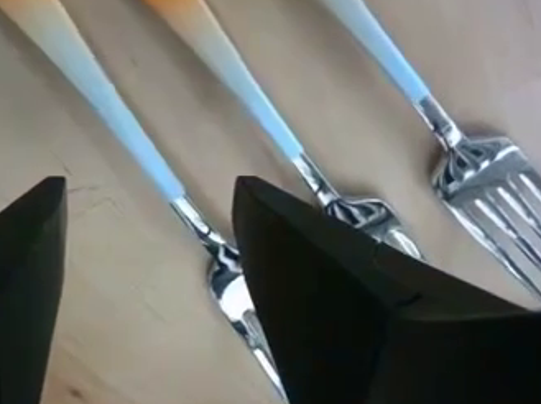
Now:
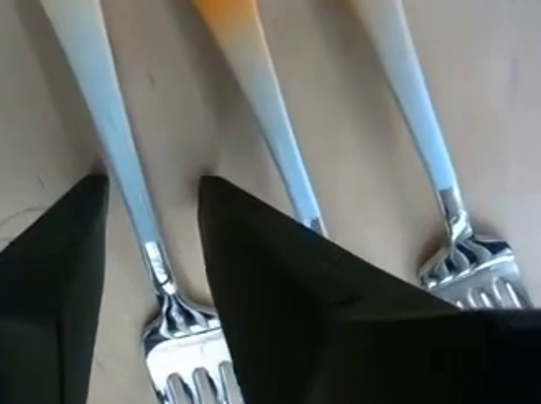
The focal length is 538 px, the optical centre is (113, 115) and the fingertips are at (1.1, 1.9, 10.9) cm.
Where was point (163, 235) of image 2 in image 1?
[189, 189]
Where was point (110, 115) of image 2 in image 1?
[108, 105]
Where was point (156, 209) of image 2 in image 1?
[174, 166]
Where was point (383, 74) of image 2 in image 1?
[340, 23]
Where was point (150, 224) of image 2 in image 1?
[172, 180]
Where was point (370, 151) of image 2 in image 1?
[350, 89]
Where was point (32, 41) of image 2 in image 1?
[25, 54]
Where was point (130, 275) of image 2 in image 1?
[167, 231]
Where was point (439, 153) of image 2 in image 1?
[411, 79]
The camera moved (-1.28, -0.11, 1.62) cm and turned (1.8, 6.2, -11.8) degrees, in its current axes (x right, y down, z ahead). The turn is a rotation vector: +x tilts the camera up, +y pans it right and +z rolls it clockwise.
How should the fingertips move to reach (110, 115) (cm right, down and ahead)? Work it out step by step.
Match in image 1: (108, 105)
Lens distortion: small
Without the rotation = (108, 105) rotated by (-1.8, -6.2, 11.8) degrees = (50, 115)
Parallax in x = 50 - 110 = -60 px
Pixels from centre = 50 - 113 = -63 px
Depth = (focal length * move right - pixels from centre * move ahead) / parallax = (538 * (-1.28) - (-63) * 1.62) / (-60) = (-688.64 - (-102.06)) / (-60) = -586.58 / (-60) = 9.8 cm
Right of the camera = (x - centre x) * depth / focal length = (110 - 113) * 9.8 / 538 = -0.1 cm
Down from the camera = (y - centre y) * depth / focal length = (115 - 115) * 9.8 / 538 = 0.0 cm
From the fingertips = (right, down, depth) - fingertips = (-0.1, 0.0, 9.8) - (1.1, 1.9, 10.9) = (-1.2, -1.9, -1.1) cm
Between the fingers? no
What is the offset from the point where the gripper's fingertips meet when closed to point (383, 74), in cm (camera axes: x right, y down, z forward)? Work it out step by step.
Match in image 1: (340, 23)
Lens distortion: small
Without the rotation = (340, 23) rotated by (-1.8, -6.2, 11.8) degrees = (285, 84)
Parallax in x = 285 - 383 = -98 px
Pixels from centre = 285 - 113 = 172 px
Depth = (focal length * move right - pixels from centre * move ahead) / parallax = (538 * (-1.28) - 172 * 1.62) / (-98) = (-688.64 - 278.64) / (-98) = -967.28 / (-98) = 9.9 cm
Right of the camera = (x - centre x) * depth / focal length = (383 - 113) * 9.9 / 538 = 5.0 cm
Down from the camera = (y - centre y) * depth / focal length = (74 - 115) * 9.9 / 538 = -0.8 cm
From the fingertips = (right, down, depth) - fingertips = (5.0, -0.8, 9.9) - (1.1, 1.9, 10.9) = (3.9, -2.7, -1.0) cm
Between the fingers? no
